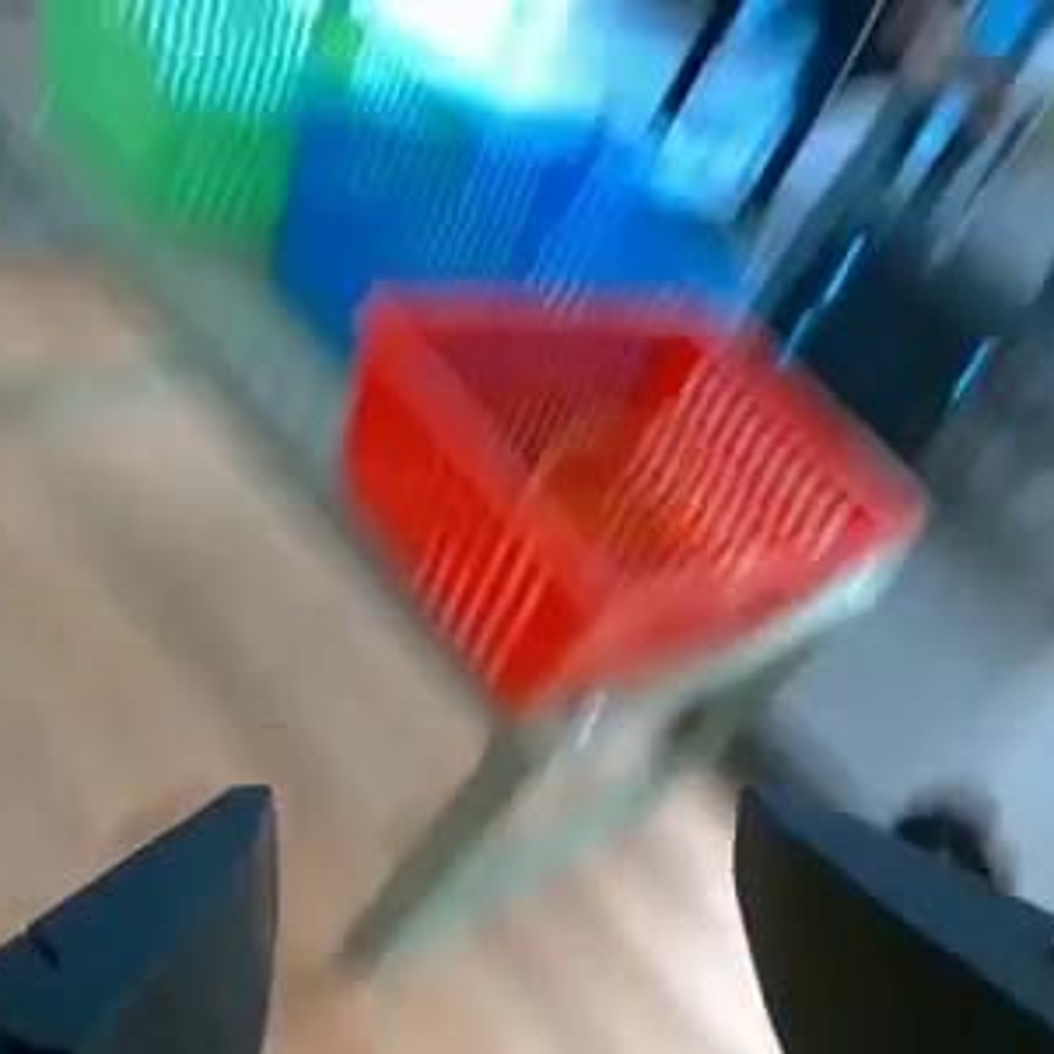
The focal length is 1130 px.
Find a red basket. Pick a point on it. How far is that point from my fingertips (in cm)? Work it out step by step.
Where the fingertips would meet: at (535, 820), depth ≈ 10.9 cm
Red basket: at (621, 488), depth ≈ 39.5 cm
Ahead = object depth − fingertip depth = 39.5 − 10.9 = 28.6 cm
Right of the fingertips ≈ 5.8 cm
Down from the fingertips ≈ -6.7 cm
Distance = √(ahead² + right² + down²) = √(28.6² + 5.8² + (-6.7)²) = 29.9 cm
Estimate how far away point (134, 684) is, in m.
0.437
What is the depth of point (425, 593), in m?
0.305
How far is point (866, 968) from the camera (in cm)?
8.1
